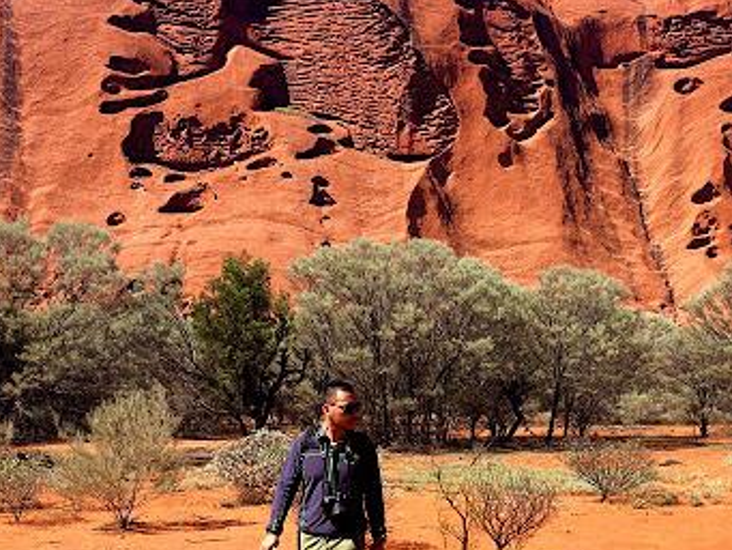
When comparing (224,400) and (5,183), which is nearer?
(224,400)

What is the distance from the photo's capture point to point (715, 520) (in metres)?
12.6

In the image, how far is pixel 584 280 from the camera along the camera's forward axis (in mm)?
32601

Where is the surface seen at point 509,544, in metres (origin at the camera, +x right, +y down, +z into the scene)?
(1.67, 3.11, 10.93)

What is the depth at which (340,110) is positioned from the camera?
212 ft

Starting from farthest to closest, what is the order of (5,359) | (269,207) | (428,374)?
1. (269,207)
2. (428,374)
3. (5,359)

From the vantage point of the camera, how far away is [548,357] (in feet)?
101

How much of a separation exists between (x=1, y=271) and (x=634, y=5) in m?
62.8

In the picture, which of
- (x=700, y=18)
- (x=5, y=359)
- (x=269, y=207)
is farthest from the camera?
(x=700, y=18)

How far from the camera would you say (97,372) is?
88.3 feet

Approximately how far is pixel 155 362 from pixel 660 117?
4992 cm

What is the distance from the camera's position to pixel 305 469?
5.80 metres

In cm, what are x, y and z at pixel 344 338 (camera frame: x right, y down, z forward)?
(-63, 195, 2959)

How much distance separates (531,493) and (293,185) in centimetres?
4782

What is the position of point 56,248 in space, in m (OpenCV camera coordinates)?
(-8.95, -0.80, 28.75)

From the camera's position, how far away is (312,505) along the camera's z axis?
5666 millimetres

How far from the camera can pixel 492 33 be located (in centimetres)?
6947

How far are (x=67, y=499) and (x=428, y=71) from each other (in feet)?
176

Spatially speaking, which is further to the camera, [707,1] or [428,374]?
[707,1]

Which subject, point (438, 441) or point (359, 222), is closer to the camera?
point (438, 441)

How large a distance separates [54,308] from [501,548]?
752 inches

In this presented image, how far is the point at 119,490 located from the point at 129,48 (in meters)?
54.6

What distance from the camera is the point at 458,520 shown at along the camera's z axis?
1306 cm
